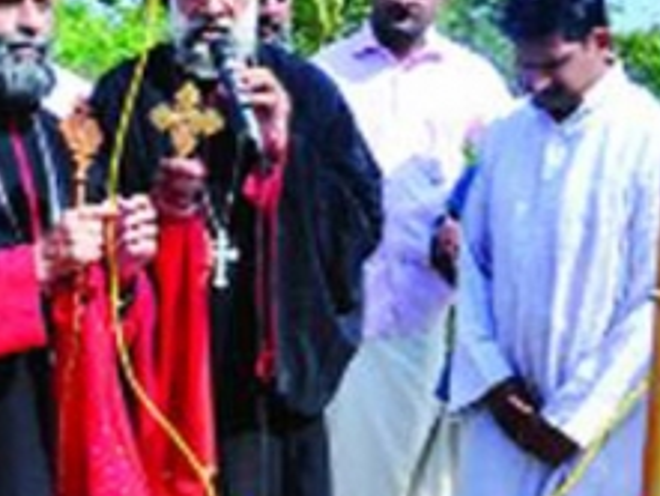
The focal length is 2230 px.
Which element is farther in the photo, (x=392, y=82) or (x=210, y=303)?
(x=392, y=82)

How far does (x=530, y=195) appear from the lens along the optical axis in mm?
6055

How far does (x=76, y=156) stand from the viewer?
4.86 metres

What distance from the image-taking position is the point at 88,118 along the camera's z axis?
4860mm

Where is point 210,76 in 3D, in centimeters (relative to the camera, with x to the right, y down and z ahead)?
(-30, -43, 553)

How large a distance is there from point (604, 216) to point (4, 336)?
185 cm

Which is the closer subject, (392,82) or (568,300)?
(568,300)

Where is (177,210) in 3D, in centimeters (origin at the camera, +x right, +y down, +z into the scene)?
(-35, -9, 511)

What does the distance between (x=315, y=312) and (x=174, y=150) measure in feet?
1.97

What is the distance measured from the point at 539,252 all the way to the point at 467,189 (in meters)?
0.66

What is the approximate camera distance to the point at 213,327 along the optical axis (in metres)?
5.54

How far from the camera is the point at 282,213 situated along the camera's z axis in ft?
18.3

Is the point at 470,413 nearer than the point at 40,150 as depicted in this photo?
No

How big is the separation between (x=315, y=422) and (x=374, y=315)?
1425 mm

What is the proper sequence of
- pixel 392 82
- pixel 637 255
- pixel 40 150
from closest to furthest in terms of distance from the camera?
1. pixel 40 150
2. pixel 637 255
3. pixel 392 82

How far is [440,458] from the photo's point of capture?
22.9ft

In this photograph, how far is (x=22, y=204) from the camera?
16.3 feet

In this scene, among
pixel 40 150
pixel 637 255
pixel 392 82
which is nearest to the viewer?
pixel 40 150

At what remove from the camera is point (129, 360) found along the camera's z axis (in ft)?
16.8

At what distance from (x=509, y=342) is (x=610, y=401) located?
14.4 inches

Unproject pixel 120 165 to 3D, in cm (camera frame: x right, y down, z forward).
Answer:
(-52, -20, 553)

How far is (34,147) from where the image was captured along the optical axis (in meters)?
5.02

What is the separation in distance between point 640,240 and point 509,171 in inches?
17.0
